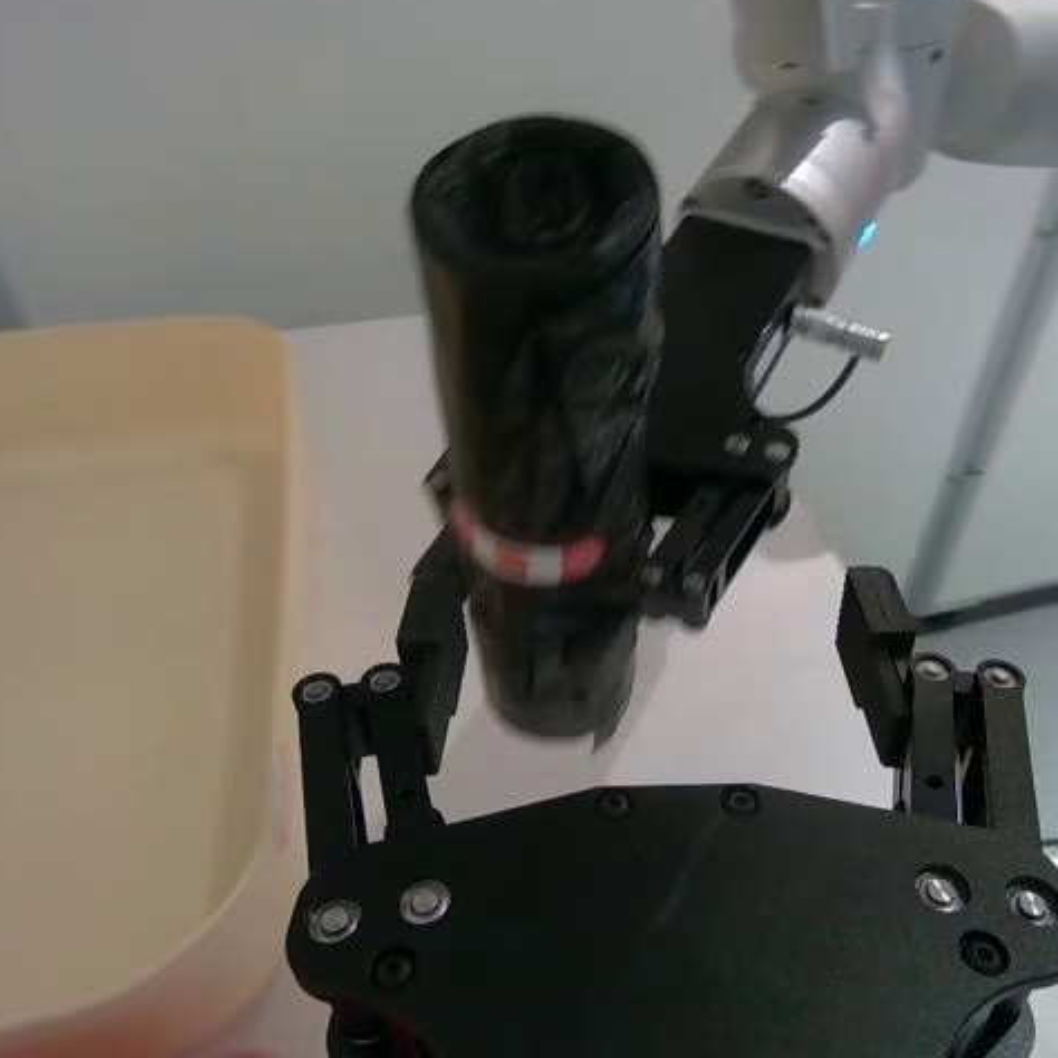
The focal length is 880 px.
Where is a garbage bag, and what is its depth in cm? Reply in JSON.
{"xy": [543, 414], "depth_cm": 13.9}
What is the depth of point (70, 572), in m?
0.469
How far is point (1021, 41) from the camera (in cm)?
31.8
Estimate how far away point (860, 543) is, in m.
1.371
